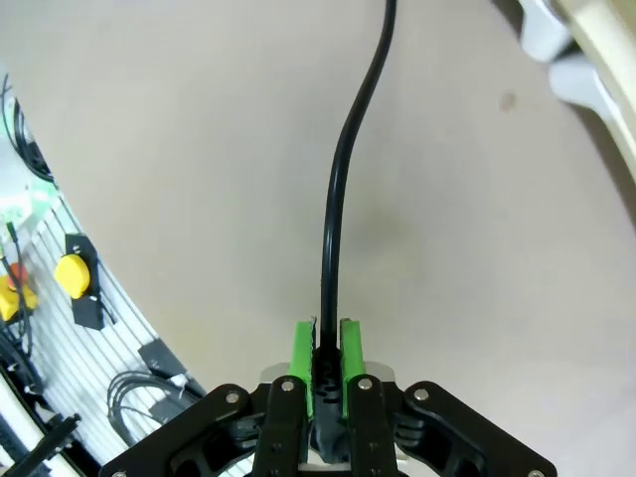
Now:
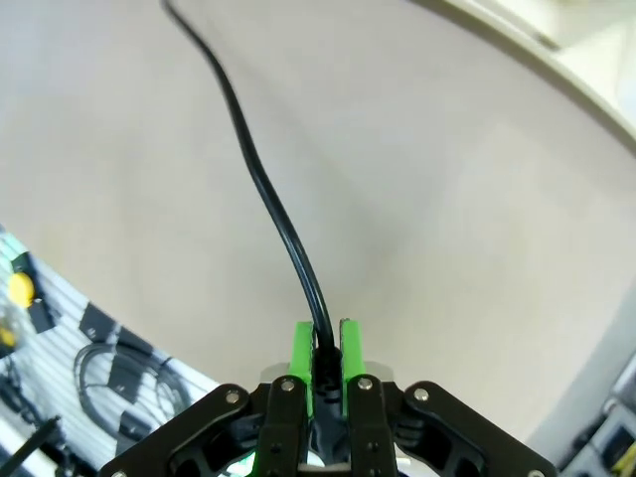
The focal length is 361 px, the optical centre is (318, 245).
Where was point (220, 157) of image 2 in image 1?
[459, 368]
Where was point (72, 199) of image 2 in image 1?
[246, 309]
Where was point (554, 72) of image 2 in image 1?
out of view
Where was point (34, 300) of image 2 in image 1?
[88, 296]
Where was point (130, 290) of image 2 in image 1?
hidden
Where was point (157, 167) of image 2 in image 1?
[389, 344]
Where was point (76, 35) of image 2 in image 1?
[333, 78]
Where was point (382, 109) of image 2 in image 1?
[589, 379]
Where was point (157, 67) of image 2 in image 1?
[446, 231]
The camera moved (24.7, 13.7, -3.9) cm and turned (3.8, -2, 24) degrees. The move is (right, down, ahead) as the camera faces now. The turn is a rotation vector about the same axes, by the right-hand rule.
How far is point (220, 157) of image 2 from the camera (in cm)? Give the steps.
In image 1: (459, 368)
Lens distortion: too large to triangulate
Estimated depth ≈ 30.1 cm
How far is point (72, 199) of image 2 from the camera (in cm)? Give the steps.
In image 1: (246, 309)
Lens distortion: too large to triangulate
Estimated depth ≈ 32.3 cm
